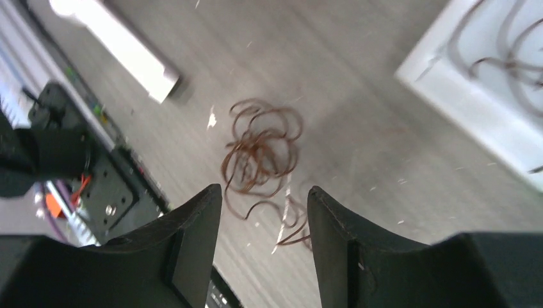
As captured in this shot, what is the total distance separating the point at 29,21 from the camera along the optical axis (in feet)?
1.24

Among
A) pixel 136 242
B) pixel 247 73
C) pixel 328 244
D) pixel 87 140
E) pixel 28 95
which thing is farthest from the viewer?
pixel 28 95

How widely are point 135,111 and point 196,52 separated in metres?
0.10

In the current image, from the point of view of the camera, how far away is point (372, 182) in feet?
0.77

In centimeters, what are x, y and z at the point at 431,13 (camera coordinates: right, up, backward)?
(12.7, 11.2, -21.3)

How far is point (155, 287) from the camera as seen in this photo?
63 millimetres

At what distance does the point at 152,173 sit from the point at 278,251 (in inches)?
6.53

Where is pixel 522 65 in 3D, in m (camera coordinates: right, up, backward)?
(0.179, 0.065, -0.193)

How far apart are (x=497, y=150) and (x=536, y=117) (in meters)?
0.05

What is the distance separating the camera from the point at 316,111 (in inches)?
9.73

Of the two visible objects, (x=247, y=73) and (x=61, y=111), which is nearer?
(x=247, y=73)

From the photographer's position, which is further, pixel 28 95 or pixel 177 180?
pixel 28 95

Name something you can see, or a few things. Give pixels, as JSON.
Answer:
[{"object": "brown cables", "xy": [261, 151]}]

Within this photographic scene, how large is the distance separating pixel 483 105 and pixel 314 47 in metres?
0.14

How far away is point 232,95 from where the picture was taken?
0.28 m

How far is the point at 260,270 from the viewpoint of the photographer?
10.73 inches

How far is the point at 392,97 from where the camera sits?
0.23m

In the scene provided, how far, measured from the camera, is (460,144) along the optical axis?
0.691 feet
